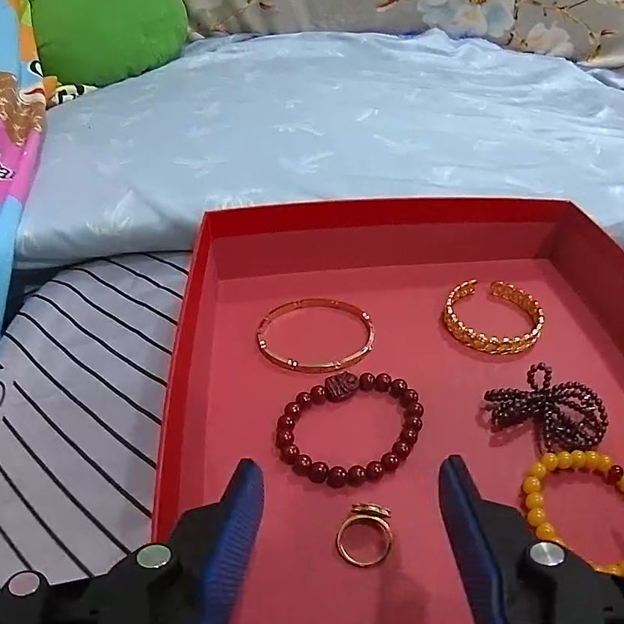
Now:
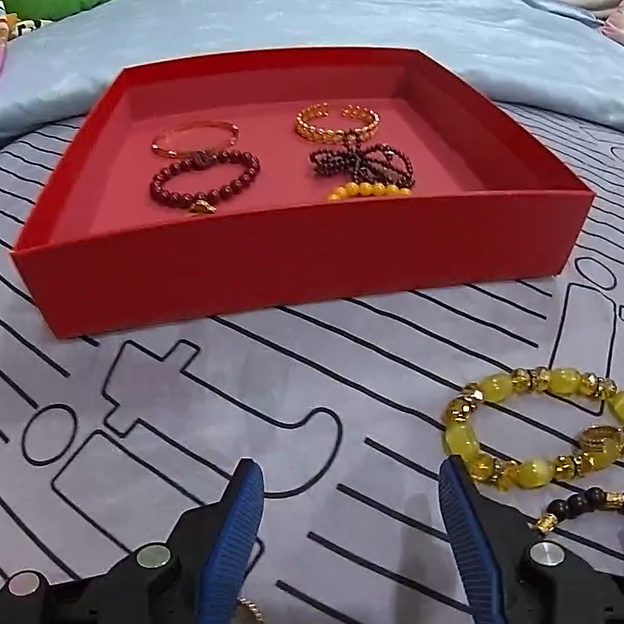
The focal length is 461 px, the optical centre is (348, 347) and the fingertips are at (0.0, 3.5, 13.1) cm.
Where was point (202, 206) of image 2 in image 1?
[372, 506]
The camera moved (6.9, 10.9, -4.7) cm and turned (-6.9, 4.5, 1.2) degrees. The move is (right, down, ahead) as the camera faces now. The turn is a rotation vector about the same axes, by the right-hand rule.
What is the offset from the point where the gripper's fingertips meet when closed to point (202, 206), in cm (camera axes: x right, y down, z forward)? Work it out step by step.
In image 1: (372, 506)
Lens distortion: noticeable, but triangulation still works here
Without the rotation = (372, 506) rotated by (6.9, -4.5, -1.2) degrees = (338, 446)
Parallax in y = 446 - 206 = 240 px
Pixels from centre = 446 - 347 = 99 px
Depth = (focal length * move down - pixels from centre * move ahead) / parallax = (461 * 10.9 - 99 * (-4.7)) / 240 = (5024.9 - (-465.3)) / 240 = 5490.2 / 240 = 22.9 cm
Right of the camera ~ -7.7 cm
Down from the camera ~ -7.4 cm
Offset = (right, down, depth) - fingertips = (-7.7, -7.4, 22.9) - (0.0, 3.5, 13.1) = (-7.7, -10.9, 9.8) cm
Would closing now pinch that exact spot? no
